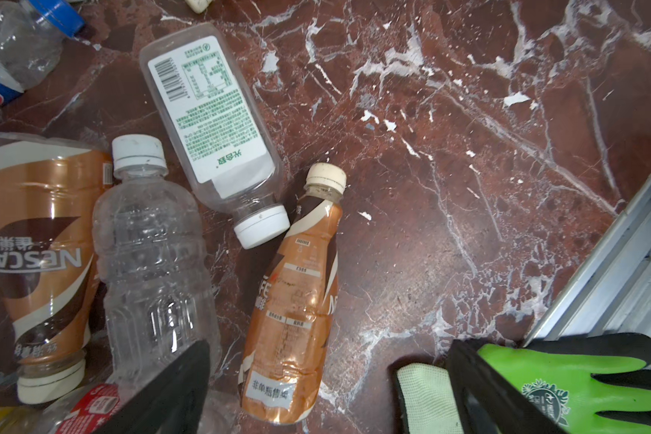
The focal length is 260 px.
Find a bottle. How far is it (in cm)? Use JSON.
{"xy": [197, 86], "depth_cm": 18.6}
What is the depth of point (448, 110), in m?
0.247
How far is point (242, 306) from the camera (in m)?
0.215
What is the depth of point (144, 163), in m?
0.175
